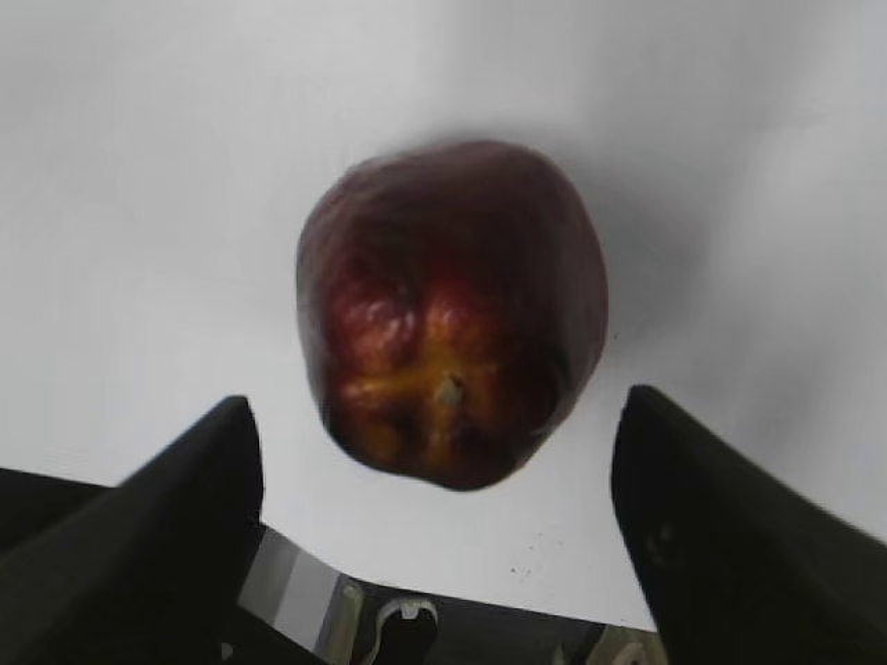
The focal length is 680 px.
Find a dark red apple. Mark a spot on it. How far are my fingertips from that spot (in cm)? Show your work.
Where the fingertips would meet: pixel (440, 449), depth ~ 12.1 cm
Dark red apple: pixel (451, 280), depth ~ 10.2 cm
Ahead = object depth - fingertip depth = 10.2 - 12.1 = -1.9 cm
Right of the fingertips ~ 0.2 cm
Down from the fingertips ~ -2.9 cm
Straight-line distance = sqrt(ahead**2 + right**2 + down**2) = sqrt((-1.9)**2 + 0.2**2 + (-2.9)**2) = 3.5 cm
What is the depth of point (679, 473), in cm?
9.3
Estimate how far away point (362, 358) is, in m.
0.10
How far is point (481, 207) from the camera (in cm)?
10.9
